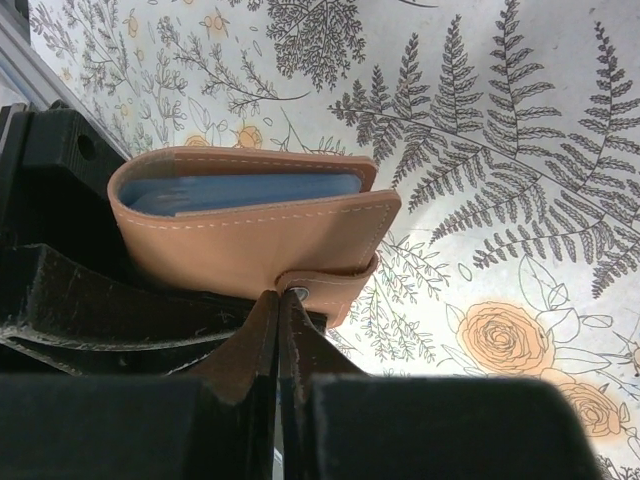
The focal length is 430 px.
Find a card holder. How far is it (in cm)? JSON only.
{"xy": [237, 252], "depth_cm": 11.8}
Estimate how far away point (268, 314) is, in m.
0.116
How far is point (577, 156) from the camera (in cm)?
15.4
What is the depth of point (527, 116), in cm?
16.0
